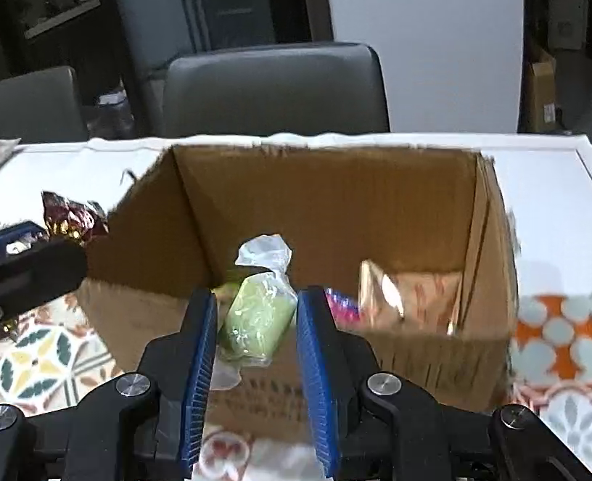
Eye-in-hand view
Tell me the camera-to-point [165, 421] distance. 76 millimeters
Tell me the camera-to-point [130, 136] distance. 2347 millimeters
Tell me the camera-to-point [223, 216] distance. 358 millimeters
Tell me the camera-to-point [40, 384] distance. 346 millimeters
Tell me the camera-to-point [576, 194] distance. 450 millimeters
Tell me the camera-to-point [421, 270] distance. 342 millimeters
